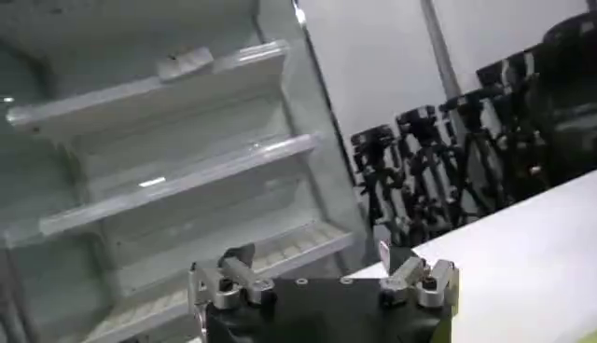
What's the as-the-crow-flies distance from the spot at pixel (285, 258) to the spot at pixel (345, 68) (centimeters)?
Approximately 112.5 centimetres.
Checking: how far is the spot at pixel (175, 299) from my camera right now (centimeters)?
Approximately 99.8 centimetres.
how far away is the spot at pixel (345, 68) from the camera in this shot
In centimeters, please.
Approximately 168.9 centimetres.
Along the viewing direction, how far away is the spot at pixel (502, 96) (centimeters)?
Approximately 132.2 centimetres.
Tell me the distance from the viewpoint to the spot at pixel (285, 258). In centimeters, please.
Approximately 103.9 centimetres.
Give me the difference in range between the spot at pixel (491, 54) and the spot at pixel (568, 216), the first being farther. In centimeters, please.
Approximately 140.6 centimetres.
Distance from the spot at pixel (568, 216) to the spot at pixel (175, 299) (centimeters)?
Approximately 104.2 centimetres.
